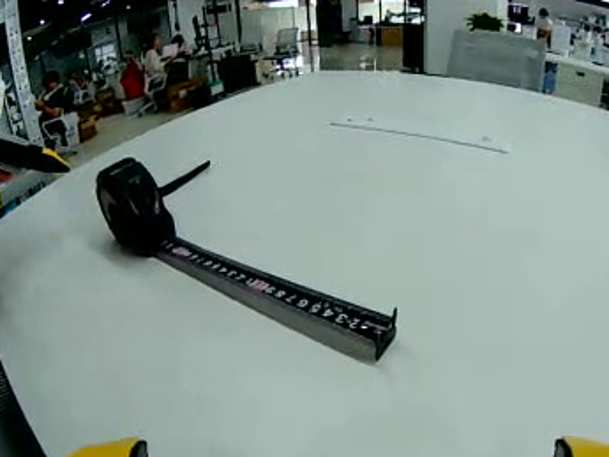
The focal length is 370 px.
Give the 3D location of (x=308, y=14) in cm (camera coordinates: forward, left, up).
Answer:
(542.1, 4.9, 351.1)

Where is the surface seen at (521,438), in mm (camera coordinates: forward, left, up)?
(144, -109, -106)

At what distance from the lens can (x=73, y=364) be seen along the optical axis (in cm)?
23.0

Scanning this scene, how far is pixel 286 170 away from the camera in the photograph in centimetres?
46.5

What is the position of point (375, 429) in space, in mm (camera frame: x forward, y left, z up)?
(167, -34, -102)

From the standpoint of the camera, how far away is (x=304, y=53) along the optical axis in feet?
18.155

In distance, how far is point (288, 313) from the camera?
0.240 metres

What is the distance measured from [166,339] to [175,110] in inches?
183.93

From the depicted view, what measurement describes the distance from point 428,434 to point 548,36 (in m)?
5.995

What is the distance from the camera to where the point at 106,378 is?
21.7 cm

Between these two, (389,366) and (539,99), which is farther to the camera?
(539,99)

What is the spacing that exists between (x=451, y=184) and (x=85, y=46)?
22.644 feet

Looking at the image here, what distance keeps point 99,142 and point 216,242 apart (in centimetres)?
441.9

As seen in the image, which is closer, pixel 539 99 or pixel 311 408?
pixel 311 408

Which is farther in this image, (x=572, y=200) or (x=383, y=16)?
(x=383, y=16)

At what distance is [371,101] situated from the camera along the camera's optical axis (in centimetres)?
75.4

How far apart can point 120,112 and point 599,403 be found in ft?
19.638

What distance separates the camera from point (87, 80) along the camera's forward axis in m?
5.046

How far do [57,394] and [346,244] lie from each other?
0.261 metres

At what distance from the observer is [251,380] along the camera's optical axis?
20.5cm

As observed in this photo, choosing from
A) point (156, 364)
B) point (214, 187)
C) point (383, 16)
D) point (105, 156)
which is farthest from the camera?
point (383, 16)

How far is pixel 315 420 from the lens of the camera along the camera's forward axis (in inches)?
6.98

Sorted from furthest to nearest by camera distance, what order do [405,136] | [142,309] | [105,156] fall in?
1. [105,156]
2. [405,136]
3. [142,309]
